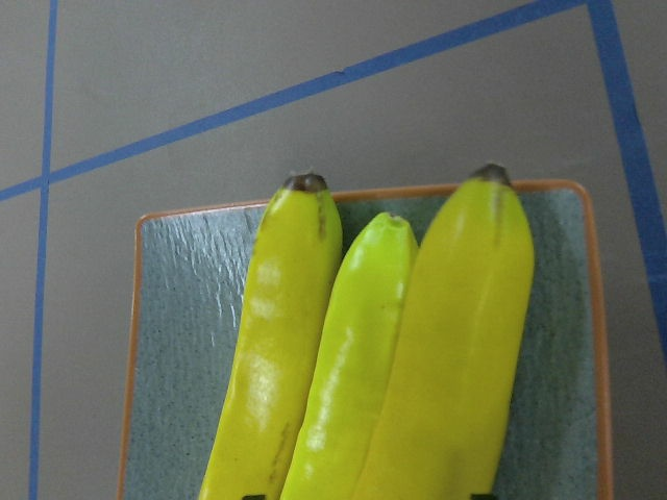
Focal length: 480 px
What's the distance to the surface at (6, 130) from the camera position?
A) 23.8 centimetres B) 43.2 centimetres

B) 43.2 centimetres

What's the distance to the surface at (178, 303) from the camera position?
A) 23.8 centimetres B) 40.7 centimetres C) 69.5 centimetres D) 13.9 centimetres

A) 23.8 centimetres

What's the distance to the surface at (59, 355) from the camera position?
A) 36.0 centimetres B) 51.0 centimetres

A) 36.0 centimetres

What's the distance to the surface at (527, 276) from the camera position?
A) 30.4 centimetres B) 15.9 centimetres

B) 15.9 centimetres

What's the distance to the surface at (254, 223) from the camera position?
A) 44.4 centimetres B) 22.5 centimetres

B) 22.5 centimetres

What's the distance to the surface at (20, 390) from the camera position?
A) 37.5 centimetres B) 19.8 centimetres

A) 37.5 centimetres

